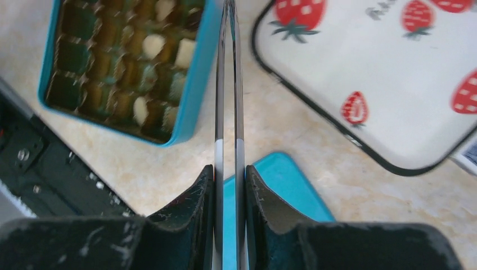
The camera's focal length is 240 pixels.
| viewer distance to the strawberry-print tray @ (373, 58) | 28.2cm |
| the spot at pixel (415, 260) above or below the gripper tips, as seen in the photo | below |
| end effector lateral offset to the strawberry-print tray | right: 16.2cm |
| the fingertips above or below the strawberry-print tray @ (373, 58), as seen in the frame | below |
